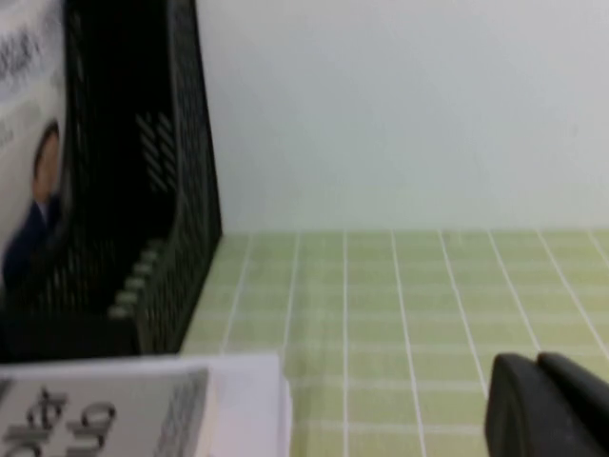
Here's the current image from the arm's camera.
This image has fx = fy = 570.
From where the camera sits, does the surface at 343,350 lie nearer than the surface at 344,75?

yes

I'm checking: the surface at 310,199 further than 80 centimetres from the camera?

no

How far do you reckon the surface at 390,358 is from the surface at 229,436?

approximately 15.9 centimetres

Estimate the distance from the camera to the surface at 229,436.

approximately 28.8 centimetres

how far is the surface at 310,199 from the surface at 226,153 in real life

approximately 9.0 centimetres

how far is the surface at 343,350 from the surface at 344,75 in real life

approximately 23.3 centimetres

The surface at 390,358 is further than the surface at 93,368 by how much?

approximately 10.3 centimetres

